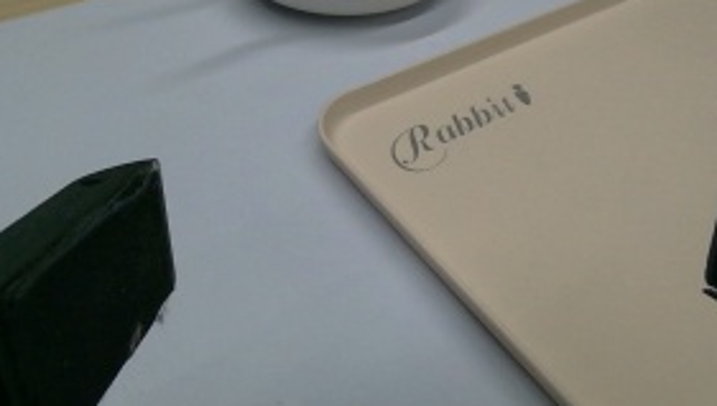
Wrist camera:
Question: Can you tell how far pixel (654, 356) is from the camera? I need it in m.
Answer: 0.207

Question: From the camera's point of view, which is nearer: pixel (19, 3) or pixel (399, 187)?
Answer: pixel (399, 187)

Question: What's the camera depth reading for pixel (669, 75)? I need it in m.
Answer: 0.332

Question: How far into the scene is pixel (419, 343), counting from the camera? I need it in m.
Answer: 0.219

